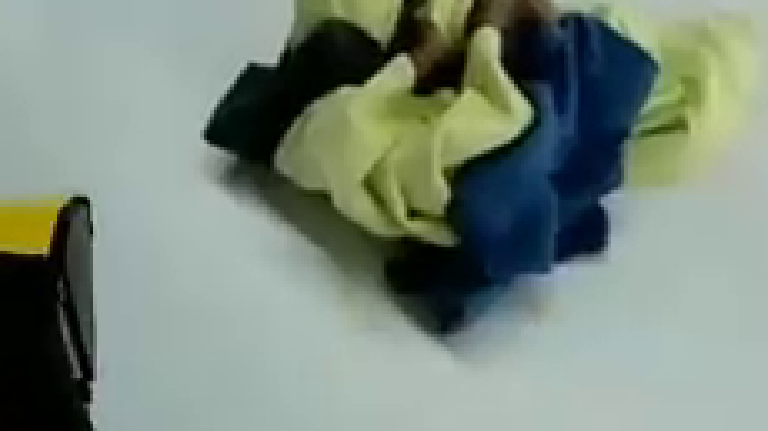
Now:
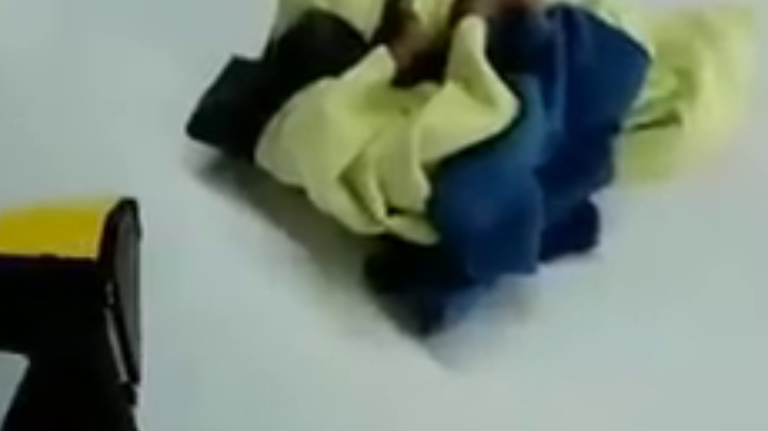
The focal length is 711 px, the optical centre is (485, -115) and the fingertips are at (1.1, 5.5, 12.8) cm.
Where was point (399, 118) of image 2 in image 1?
[419, 125]
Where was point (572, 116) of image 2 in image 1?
[584, 122]
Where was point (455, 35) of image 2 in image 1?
[471, 44]
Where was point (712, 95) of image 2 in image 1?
[717, 101]
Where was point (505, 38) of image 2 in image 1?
[519, 47]
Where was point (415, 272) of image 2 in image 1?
[436, 273]
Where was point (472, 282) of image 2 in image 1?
[490, 282]
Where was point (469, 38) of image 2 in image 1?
[484, 47]
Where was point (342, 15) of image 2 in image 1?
[358, 24]
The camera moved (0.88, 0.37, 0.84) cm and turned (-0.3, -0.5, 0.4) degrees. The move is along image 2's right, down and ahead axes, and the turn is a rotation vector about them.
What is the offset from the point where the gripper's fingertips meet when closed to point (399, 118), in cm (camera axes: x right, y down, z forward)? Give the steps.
In image 1: (419, 125)
Lens distortion: small
Without the rotation = (419, 125) rotated by (0.3, 0.5, -0.4) degrees = (427, 121)
Shift in x = 427 - 399 = 28 px
Pixels from centre = 427 - 485 = -58 px
Depth = (focal length * move right - pixels from centre * move ahead) / shift = (711 * 0.88 - (-58) * 0.84) / 28 = (625.68 - (-48.72)) / 28 = 674.4 / 28 = 24.1 cm
Right of the camera: about -3.1 cm
Down from the camera: about 8.3 cm
Offset = (right, down, depth) - fingertips = (-3.1, 8.3, 24.1) - (1.1, 5.5, 12.8) = (-4.2, 2.8, 11.3) cm
Between the fingers? no
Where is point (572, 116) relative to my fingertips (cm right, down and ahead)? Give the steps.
In image 1: (584, 122)
Lens distortion: small
Without the rotation = (584, 122) rotated by (0.3, 0.5, -0.4) degrees = (592, 117)
Shift in x = 592 - 572 = 20 px
Pixels from centre = 592 - 485 = 107 px
Depth = (focal length * move right - pixels from centre * move ahead) / shift = (711 * 0.88 - 107 * 0.84) / 20 = (625.68 - 89.88) / 20 = 535.8 / 20 = 26.8 cm
Right of the camera: about 3.4 cm
Down from the camera: about 9.1 cm
Offset = (right, down, depth) - fingertips = (3.4, 9.1, 26.8) - (1.1, 5.5, 12.8) = (2.3, 3.6, 14.0) cm
Between the fingers? no
